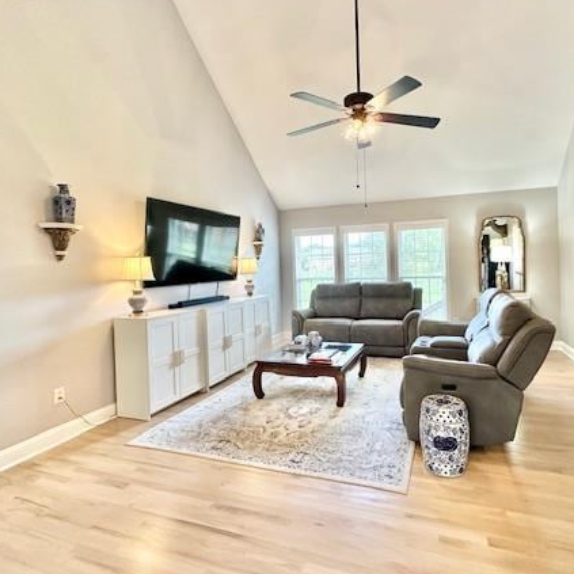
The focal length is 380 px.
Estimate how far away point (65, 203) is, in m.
3.11
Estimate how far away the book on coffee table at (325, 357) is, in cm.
382.2
